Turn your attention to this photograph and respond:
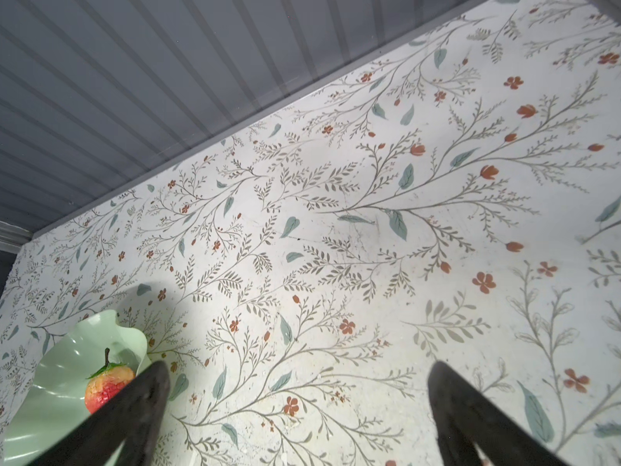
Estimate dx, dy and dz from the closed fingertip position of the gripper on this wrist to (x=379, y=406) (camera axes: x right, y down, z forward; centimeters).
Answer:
(6.4, 9.2, 13.7)

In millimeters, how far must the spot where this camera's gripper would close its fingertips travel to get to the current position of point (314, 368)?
185

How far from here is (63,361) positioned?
0.332 m

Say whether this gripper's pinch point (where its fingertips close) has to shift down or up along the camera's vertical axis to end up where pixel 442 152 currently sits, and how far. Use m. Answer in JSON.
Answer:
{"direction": "up", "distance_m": 0.133}

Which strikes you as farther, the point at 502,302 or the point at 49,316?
the point at 49,316

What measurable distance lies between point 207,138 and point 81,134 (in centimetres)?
21.8

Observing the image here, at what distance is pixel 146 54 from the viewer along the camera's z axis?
36.5 cm

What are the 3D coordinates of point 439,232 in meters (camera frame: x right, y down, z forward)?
(0.126, -0.001, 0.265)

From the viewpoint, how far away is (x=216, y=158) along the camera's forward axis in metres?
0.443

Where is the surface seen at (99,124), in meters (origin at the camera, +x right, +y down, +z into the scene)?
(-0.375, -0.181, 0.442)

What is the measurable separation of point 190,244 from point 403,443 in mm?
343

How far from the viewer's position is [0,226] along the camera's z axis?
23.79 inches

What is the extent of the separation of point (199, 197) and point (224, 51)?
0.696 ft

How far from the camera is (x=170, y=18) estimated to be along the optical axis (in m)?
0.334

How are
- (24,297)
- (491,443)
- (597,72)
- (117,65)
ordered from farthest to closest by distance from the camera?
1. (24,297)
2. (117,65)
3. (597,72)
4. (491,443)

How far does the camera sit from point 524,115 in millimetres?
275

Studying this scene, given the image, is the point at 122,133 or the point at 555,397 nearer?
the point at 555,397

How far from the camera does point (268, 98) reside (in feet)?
1.501

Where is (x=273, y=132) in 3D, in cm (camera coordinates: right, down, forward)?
(-6.1, -15.1, 41.2)

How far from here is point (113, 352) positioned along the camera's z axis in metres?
0.333

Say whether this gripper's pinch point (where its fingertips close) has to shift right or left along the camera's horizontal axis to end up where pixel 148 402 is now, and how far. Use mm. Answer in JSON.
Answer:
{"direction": "left", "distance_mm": 44}

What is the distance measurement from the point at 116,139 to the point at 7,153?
0.202m

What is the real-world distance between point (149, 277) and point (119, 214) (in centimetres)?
18.5

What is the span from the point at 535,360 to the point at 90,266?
0.640 m

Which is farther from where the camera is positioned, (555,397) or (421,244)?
(421,244)

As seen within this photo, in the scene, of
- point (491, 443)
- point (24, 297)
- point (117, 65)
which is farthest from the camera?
point (24, 297)

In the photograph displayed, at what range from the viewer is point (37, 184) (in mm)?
531
